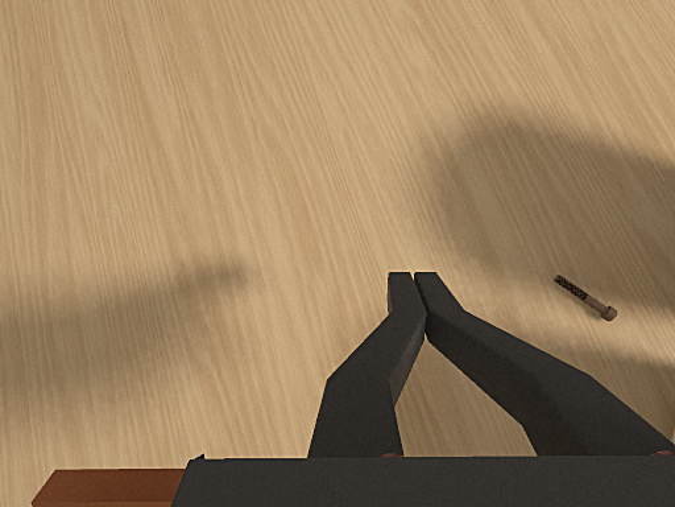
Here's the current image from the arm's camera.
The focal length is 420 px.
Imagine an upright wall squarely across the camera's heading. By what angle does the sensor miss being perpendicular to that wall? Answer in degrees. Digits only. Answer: 15
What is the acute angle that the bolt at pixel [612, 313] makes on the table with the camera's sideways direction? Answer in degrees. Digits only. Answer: 38
